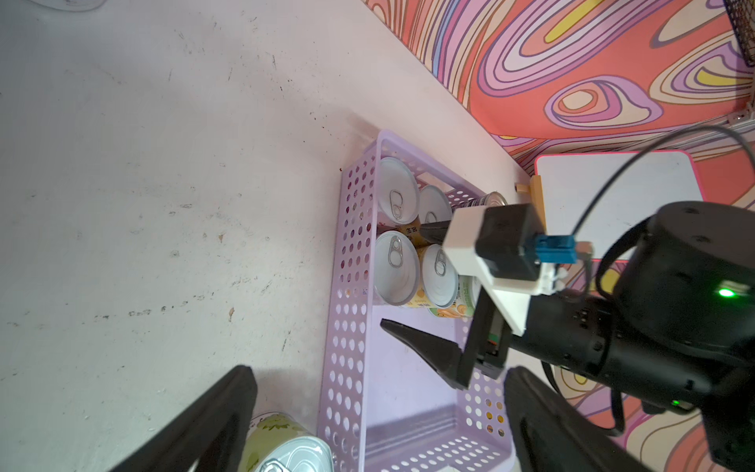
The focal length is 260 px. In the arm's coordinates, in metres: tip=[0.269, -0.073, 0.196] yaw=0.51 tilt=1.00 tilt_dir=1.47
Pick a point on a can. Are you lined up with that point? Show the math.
Can: pixel (396, 267)
Going straight down, the gripper lands at: (238, 344)
Gap right in the image ≈ 0.131 m
Gap up in the image ≈ 0.069 m
Image right, in the arm's axes = (cos(yaw), sin(yaw)) = (cos(0.51), sin(0.51)) = (0.873, 0.488)
Image up, in the arm's axes = (-sin(yaw), cos(yaw)) = (-0.488, 0.873)
Move = gap right × image right + gap up × image up = 0.131 × (0.873, 0.488) + 0.069 × (-0.488, 0.873) = (0.081, 0.124) m
Target = tip + move = (0.269, -0.073) + (0.081, 0.124) = (0.350, 0.051) m
Length of the move = √(0.081² + 0.124²) = 0.148 m
Lined up (within 0.02 m)? 0.148 ≥ 0.02, so no
